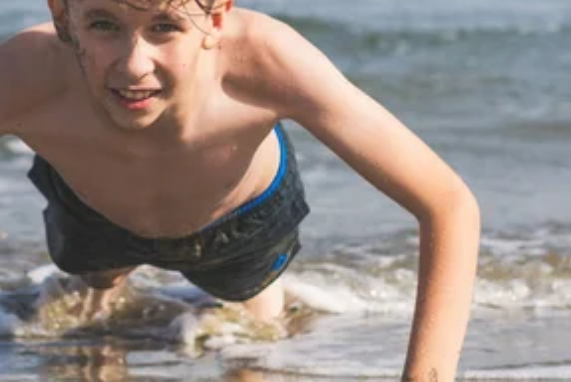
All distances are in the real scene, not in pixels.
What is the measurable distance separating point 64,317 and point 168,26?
1867mm

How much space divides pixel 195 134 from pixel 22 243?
2237 millimetres

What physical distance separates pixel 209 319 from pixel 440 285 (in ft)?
4.61

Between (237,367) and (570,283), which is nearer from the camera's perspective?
(237,367)

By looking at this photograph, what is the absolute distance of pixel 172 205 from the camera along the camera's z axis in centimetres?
407

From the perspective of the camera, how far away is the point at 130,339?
4.80 meters

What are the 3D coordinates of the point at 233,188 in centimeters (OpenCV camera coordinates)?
(-13, -1, 417)

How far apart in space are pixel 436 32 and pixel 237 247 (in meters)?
7.90

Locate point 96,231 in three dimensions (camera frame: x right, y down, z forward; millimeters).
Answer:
(-501, 109, 4255)

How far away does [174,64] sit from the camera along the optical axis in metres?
3.34

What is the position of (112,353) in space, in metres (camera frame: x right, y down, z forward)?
(-0.49, 0.46, 4.59)

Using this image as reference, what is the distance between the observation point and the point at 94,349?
183 inches

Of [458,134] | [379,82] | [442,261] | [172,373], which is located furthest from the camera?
[379,82]

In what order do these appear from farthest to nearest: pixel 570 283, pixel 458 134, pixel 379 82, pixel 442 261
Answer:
pixel 379 82 → pixel 458 134 → pixel 570 283 → pixel 442 261

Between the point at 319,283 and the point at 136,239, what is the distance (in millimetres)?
1258

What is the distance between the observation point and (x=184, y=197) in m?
4.06

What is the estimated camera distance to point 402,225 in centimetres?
619

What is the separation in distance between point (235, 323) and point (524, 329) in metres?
0.86

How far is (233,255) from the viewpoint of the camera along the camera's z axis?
4.36 m

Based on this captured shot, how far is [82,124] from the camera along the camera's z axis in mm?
3753

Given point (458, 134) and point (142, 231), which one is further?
point (458, 134)

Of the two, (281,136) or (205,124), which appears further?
(281,136)

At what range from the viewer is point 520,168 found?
7.39 meters
